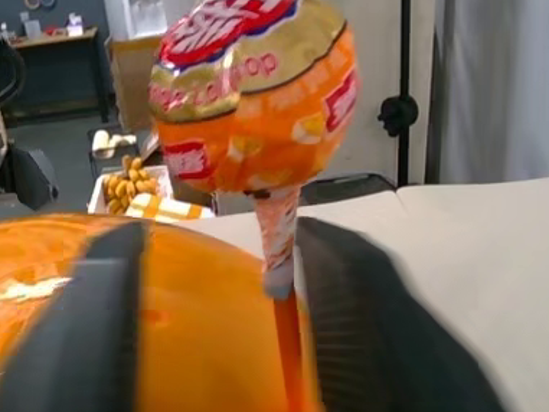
Input: Is point x=186, y=84 more distant from the camera than 5 cm?
Output: yes
Input: Looking at this photo, what's the depth of point x=528, y=128?
Output: approx. 112.9 cm
Input: Which object has the greater depth, point x=273, y=19 or point x=425, y=139?
Output: point x=425, y=139
Input: Which one is more distant from the lens: point x=421, y=107 or point x=277, y=313?
Output: point x=421, y=107
Input: Tell me how far into the scene point x=205, y=49 sits, measured from the camera.
Output: approx. 8.8 cm
Input: Straight-line distance, point x=425, y=139 to point x=277, y=313?
Output: approx. 95.9 cm
